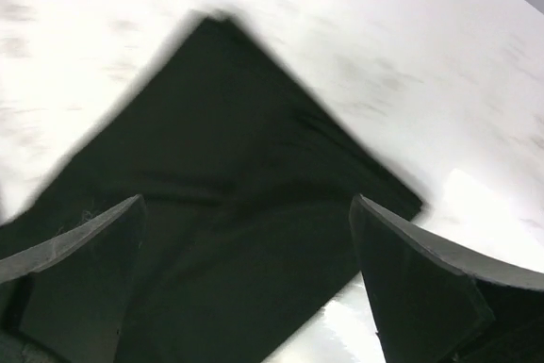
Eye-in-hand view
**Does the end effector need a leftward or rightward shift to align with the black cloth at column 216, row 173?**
left

